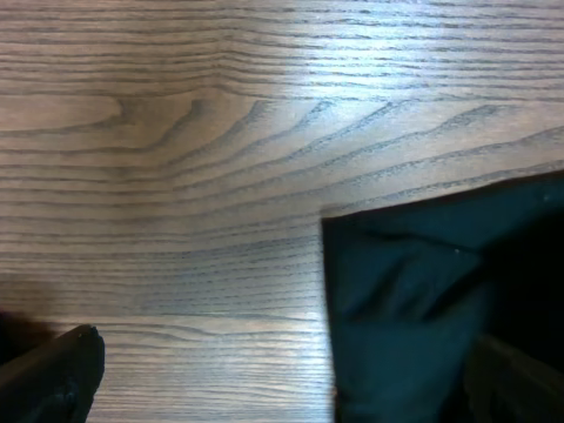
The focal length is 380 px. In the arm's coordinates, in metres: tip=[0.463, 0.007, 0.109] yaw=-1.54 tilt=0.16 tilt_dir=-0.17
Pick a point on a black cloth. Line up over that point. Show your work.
Black cloth: pixel (518, 260)
Where the gripper would land: (278, 212)
Error right in the image ≈ 0.138 m
Error up in the image ≈ -0.029 m
Image right, in the arm's axes = (cos(yaw), sin(yaw)) = (cos(-1.54), sin(-1.54)) = (0.031, -1.000)
Image up, in the arm's axes = (-sin(yaw), cos(yaw)) = (1.000, 0.031)
Move = error right · image right + error up · image up = 0.138 · (0.031, -1.000) + (-0.029) · (1.000, 0.031) = (-0.025, -0.139) m
New position = tip + move = (0.463, 0.007) + (-0.025, -0.139) = (0.438, -0.132) m
Distance to move = √((-0.025)² + (-0.139)²) = 0.141 m
Lined up already (within 0.02 m)? 0.141 ≥ 0.02, so no
